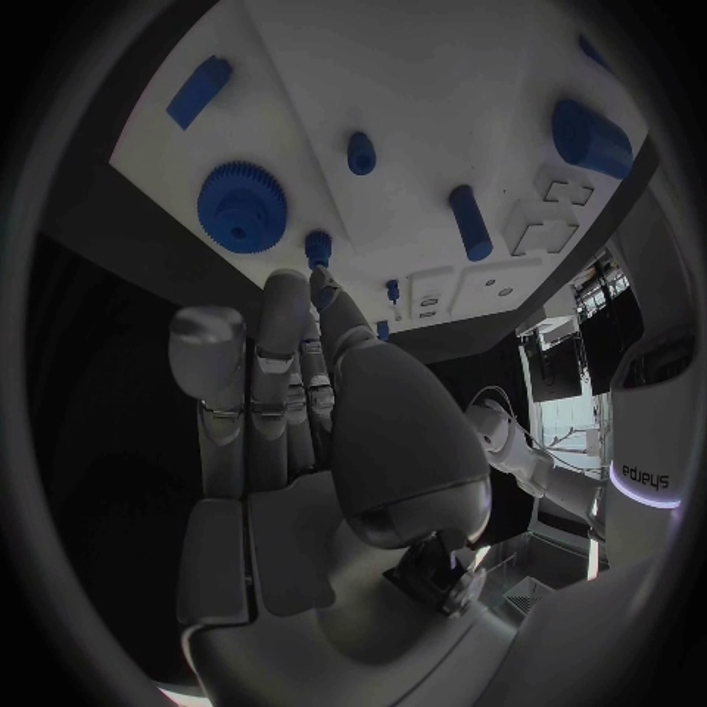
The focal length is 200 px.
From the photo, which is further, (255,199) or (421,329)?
(421,329)

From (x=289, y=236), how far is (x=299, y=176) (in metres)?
0.05

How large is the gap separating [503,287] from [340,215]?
0.24 metres

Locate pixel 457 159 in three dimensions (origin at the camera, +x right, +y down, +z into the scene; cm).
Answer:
(6.0, -8.6, 8.1)

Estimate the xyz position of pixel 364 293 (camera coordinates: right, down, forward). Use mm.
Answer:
(19, -57, 237)

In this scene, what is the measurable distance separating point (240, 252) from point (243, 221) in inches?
1.14

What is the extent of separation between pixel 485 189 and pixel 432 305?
17.0 cm

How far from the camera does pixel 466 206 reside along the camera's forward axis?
0.09 meters

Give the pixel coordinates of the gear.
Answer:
[242,206]

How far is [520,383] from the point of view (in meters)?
1.18

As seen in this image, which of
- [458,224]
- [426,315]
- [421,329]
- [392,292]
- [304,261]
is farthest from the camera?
[421,329]

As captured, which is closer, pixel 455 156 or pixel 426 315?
pixel 455 156

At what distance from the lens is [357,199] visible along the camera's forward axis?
0.11 metres

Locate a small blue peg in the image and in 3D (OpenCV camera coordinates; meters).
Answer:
[317,245], at (-0.024, -0.065, 0.140)

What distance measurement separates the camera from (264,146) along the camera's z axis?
81 millimetres

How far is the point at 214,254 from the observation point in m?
0.15

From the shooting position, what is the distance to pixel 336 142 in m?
0.07

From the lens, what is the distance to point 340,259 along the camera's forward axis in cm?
17.8

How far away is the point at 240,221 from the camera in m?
0.10
